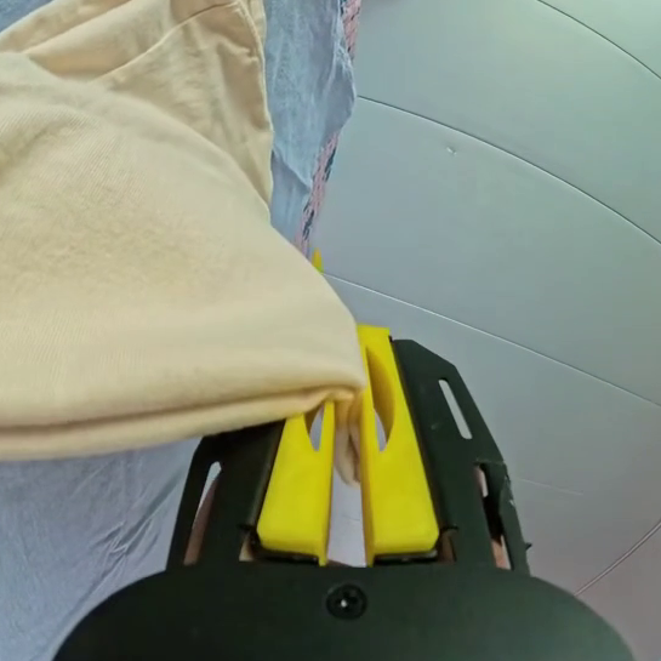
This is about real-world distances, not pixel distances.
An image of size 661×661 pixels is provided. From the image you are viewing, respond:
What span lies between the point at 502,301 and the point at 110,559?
3.904ft

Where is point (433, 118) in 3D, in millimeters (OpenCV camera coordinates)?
(301, -633, 878)

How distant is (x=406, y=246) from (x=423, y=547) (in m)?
1.05

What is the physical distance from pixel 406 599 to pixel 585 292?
129.4 cm

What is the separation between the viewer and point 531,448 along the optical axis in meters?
1.25

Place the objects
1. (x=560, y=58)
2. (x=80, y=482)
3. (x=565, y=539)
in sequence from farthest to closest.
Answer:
(x=565, y=539)
(x=560, y=58)
(x=80, y=482)

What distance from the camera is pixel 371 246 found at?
1.06 meters

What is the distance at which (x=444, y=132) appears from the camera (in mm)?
890

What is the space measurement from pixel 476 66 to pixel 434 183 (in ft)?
1.32

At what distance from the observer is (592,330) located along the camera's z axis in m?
1.03

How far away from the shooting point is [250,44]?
22.6cm

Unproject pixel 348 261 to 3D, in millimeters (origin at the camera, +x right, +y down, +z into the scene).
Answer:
(58, -223, 1089)

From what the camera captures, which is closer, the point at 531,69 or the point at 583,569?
the point at 531,69

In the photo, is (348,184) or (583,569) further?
(583,569)

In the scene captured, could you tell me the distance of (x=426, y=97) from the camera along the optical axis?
0.86 m

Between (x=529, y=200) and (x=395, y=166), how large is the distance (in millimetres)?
434

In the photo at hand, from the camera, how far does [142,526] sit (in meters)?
0.41

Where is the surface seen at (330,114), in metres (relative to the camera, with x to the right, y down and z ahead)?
(-0.004, -0.458, 0.645)

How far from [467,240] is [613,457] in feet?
4.13

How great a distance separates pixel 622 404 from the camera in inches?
43.17

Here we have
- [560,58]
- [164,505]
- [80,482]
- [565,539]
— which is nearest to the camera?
[80,482]

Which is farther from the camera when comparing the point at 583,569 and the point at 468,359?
the point at 583,569

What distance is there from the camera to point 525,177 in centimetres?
89.3
